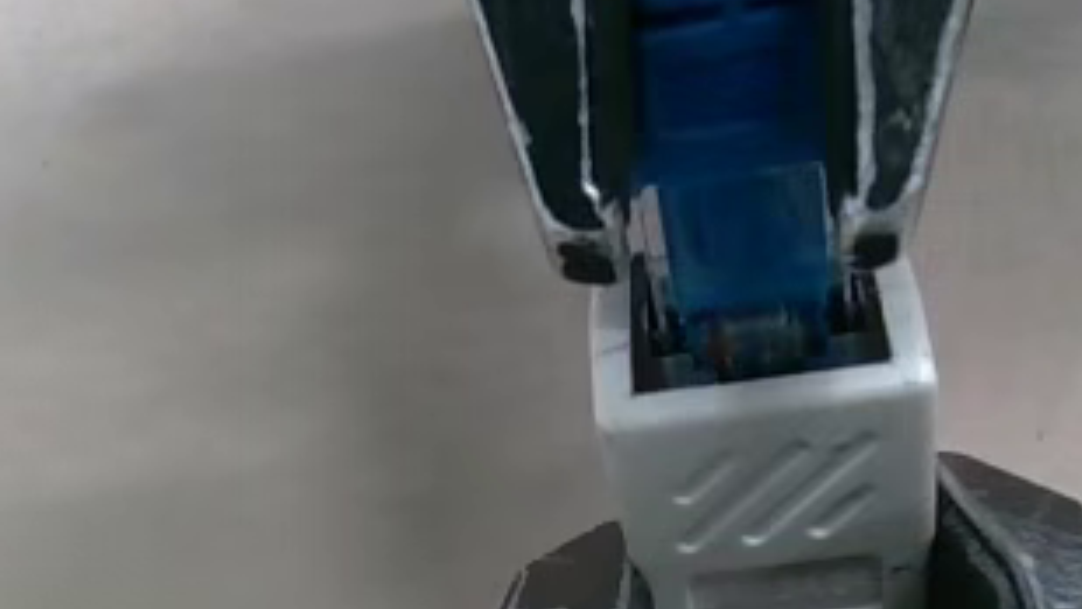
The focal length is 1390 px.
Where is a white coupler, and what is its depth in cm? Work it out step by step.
Position in the image: (765, 551)
Edge pixels: (622, 523), (932, 492)
Apparent size = √((932 − 622)² + (523 − 492)²) = 312 px
Actual size ≈ 1.9 cm
Distance from the camera = focal length × actual size ÷ apparent size = 1390 × 1.9 ÷ 312 = 8.5 cm
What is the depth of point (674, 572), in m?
0.086
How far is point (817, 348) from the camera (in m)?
0.082
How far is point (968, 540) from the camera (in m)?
0.082
